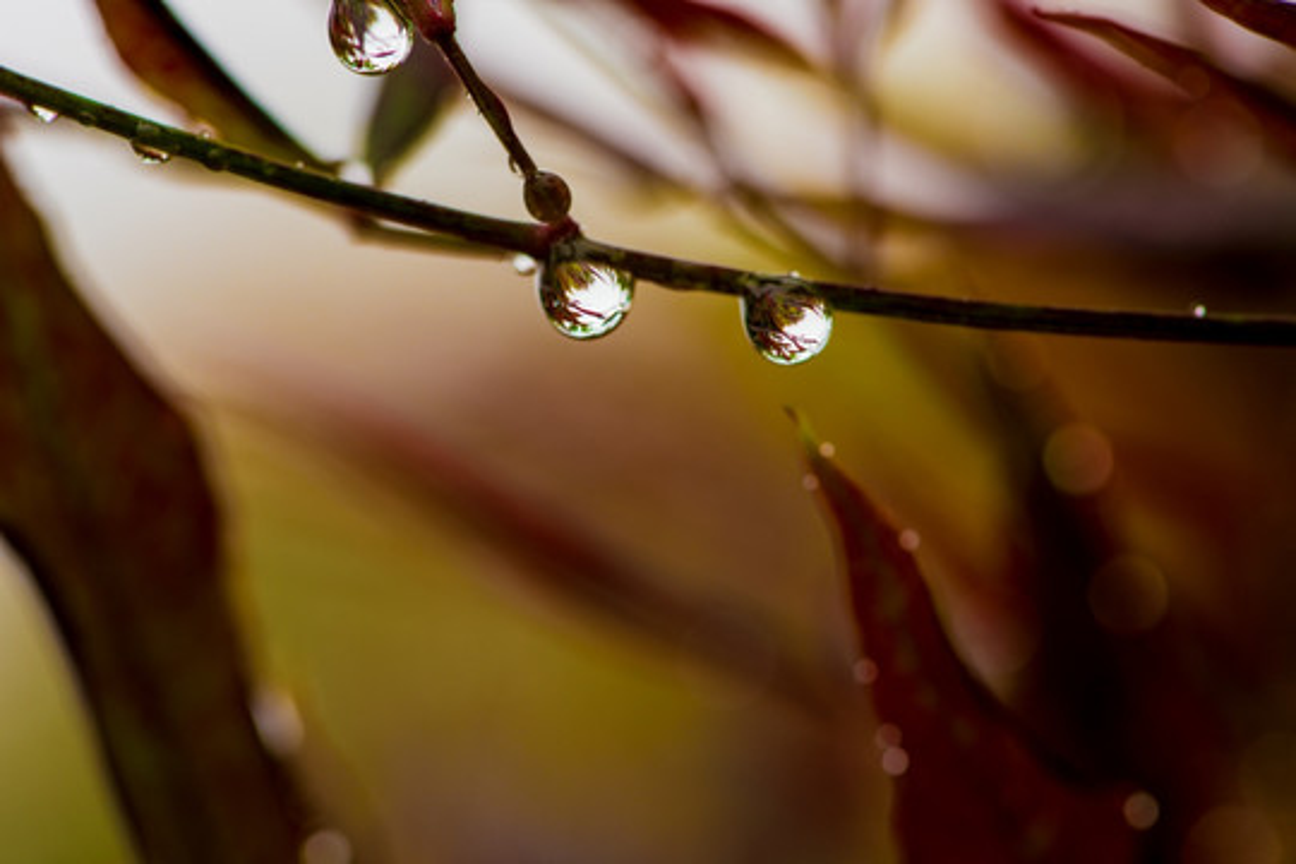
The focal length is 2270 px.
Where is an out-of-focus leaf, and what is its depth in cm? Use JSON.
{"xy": [567, 553], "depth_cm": 14.3}
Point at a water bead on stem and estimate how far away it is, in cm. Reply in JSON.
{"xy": [584, 298], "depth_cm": 8.9}
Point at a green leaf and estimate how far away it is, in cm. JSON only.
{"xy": [409, 109], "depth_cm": 10.2}
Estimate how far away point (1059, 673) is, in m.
0.12
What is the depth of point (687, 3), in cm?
12.0
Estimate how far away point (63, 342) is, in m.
0.10
